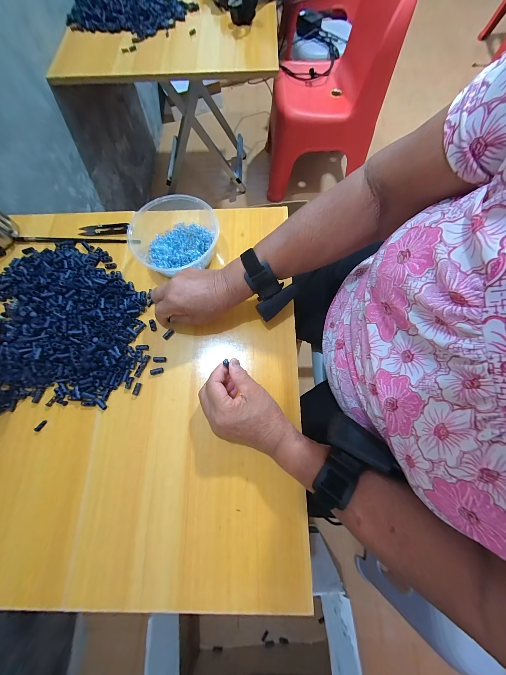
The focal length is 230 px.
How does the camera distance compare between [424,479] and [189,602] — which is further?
[189,602]

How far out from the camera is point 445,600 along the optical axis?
0.190 metres

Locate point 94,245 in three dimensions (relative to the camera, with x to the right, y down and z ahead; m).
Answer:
(-0.291, -0.170, 0.428)

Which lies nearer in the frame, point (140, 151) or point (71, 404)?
point (71, 404)

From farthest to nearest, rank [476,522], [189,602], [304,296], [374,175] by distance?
[304,296]
[189,602]
[374,175]
[476,522]

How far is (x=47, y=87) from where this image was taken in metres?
0.601

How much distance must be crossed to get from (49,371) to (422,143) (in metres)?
0.526

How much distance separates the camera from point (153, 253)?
1.322ft

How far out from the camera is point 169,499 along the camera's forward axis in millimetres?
311

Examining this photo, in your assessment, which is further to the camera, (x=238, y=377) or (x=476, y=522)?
(x=238, y=377)

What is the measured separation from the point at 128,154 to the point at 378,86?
0.930 metres

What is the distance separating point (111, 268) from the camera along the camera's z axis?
0.413 metres

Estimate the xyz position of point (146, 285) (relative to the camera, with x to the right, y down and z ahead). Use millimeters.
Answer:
(-184, -90, 401)

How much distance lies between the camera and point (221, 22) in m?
0.671

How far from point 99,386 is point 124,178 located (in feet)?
3.042

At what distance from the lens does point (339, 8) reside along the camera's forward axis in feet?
3.744

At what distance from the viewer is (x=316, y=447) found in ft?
0.901

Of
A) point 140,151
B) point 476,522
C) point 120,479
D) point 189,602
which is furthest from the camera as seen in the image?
point 140,151

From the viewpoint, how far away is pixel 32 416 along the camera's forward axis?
13.67 inches

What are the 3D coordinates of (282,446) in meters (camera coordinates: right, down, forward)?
(0.035, 0.128, 0.273)

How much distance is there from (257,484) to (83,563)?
237 millimetres

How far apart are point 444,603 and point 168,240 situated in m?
0.541

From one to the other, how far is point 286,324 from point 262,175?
1.107 meters
